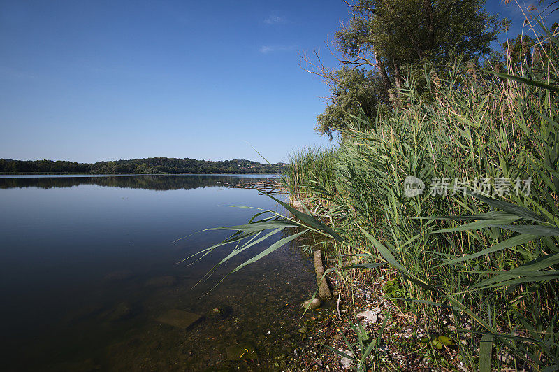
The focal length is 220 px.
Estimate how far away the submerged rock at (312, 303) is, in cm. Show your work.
Edges: (302, 307), (320, 301)
Real size ≈ 22.7 cm
Size in the image = sqrt((320 - 302)^2 + (307 - 301)^2) = 19 px
Distance = focal length * real size / size in the image = 220 * 22.7 / 19 = 262.8 cm
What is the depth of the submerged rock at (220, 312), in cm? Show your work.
Edges: (209, 315), (233, 309)
Real size ≈ 30.6 cm
Size in the image = sqrt((233 - 209)^2 + (315 - 309)^2) = 25 px
Distance = focal length * real size / size in the image = 220 * 30.6 / 25 = 269.3 cm
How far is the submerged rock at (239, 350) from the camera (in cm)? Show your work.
Edges: (226, 353), (256, 352)
Real size ≈ 28.6 cm
Size in the image = sqrt((256 - 226)^2 + (353 - 352)^2) = 30 px
Distance = focal length * real size / size in the image = 220 * 28.6 / 30 = 209.7 cm
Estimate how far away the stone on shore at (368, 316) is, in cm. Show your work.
Edges: (357, 314), (377, 319)
Real size ≈ 21.6 cm
Size in the image = sqrt((377 - 357)^2 + (319 - 314)^2) = 21 px
Distance = focal length * real size / size in the image = 220 * 21.6 / 21 = 226.3 cm
